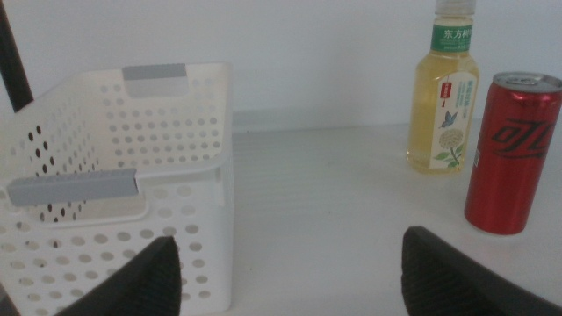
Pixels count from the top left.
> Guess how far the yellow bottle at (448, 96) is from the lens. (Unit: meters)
Close to 0.440 meters.
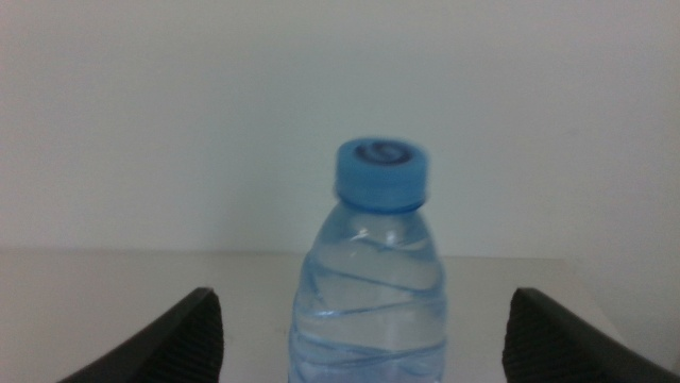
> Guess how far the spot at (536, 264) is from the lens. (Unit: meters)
Close to 0.407 meters.
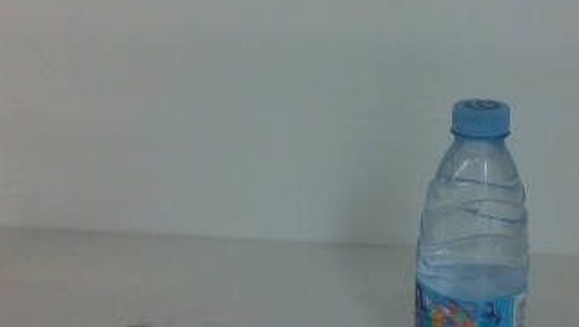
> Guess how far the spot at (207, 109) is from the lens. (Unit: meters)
Close to 0.667 meters.
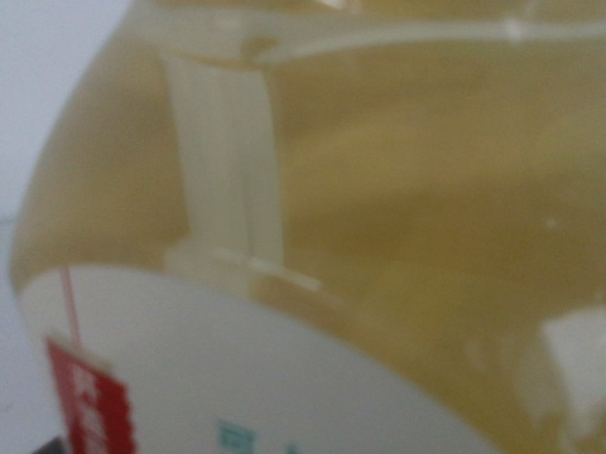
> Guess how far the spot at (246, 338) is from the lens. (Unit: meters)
Close to 0.264 meters.
